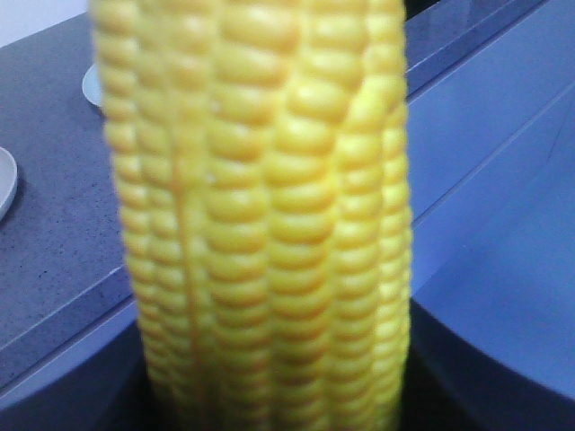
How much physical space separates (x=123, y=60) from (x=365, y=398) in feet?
0.23

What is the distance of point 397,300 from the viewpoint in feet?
0.26

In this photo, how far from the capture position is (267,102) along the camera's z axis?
0.06 m

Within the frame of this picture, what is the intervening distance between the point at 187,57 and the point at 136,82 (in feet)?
0.04

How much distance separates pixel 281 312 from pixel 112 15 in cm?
5.2

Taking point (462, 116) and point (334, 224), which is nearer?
point (334, 224)

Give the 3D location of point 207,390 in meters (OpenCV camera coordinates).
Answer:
(-0.012, 0.034, 0.079)

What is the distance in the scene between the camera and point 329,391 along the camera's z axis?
0.08m

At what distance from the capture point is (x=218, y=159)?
0.214ft

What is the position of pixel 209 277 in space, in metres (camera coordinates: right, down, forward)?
(-0.011, 0.013, 0.071)

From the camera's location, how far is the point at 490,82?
0.77m

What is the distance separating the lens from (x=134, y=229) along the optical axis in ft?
0.25

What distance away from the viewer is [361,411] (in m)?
0.08

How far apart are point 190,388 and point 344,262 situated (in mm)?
36

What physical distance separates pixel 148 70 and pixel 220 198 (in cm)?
2.1

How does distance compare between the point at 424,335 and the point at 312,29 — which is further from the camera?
the point at 424,335

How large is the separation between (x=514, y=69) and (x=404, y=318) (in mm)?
881

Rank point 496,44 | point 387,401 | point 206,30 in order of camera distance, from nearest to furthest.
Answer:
point 206,30
point 387,401
point 496,44

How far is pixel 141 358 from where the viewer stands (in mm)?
84

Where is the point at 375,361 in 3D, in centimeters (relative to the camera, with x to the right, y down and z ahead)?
(1.8, 2.9, 7.9)

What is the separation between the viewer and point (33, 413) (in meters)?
0.06

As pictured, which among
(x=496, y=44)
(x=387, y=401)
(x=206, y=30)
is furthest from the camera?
(x=496, y=44)

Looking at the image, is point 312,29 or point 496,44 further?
point 496,44
